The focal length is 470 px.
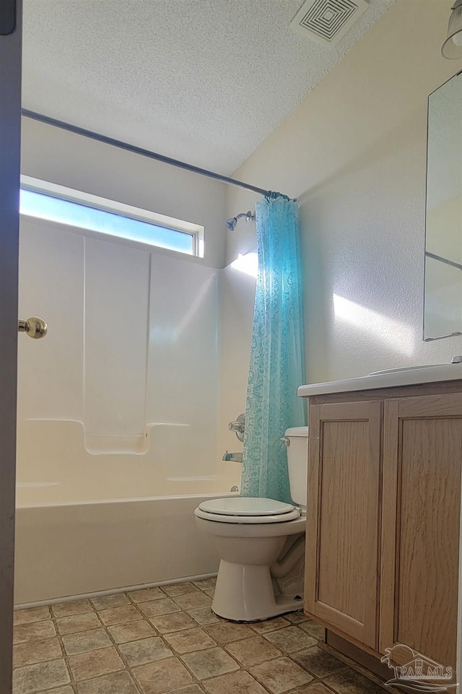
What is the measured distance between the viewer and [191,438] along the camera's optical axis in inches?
118

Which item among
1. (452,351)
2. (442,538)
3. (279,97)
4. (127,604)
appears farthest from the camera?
(279,97)

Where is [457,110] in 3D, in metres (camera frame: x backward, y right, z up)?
(-1.66, 0.80, 0.83)

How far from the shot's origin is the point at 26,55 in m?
2.24

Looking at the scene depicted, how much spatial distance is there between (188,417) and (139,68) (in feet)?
6.43

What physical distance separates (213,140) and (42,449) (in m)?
2.06

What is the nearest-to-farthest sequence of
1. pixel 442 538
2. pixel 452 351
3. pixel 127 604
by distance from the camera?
pixel 442 538 < pixel 452 351 < pixel 127 604

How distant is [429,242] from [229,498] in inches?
52.1

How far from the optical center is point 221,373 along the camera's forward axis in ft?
10.3

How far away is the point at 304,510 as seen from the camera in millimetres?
1948

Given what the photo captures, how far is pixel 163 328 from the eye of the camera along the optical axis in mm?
3002

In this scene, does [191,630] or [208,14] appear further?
[208,14]

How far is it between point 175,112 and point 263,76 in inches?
21.8

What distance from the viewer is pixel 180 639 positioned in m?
1.62

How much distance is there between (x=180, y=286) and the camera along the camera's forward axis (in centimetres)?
309

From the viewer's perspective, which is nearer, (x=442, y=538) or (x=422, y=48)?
(x=442, y=538)

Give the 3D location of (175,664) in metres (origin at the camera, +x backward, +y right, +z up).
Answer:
(-1.46, -0.17, -0.98)

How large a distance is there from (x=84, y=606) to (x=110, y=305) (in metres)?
1.60

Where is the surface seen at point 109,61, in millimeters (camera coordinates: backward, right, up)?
(-2277, -589, 1381)

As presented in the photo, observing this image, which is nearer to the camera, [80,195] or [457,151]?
[457,151]

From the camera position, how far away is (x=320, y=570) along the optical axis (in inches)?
57.7

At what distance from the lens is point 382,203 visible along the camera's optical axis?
6.44 feet

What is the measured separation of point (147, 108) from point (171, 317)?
121 cm
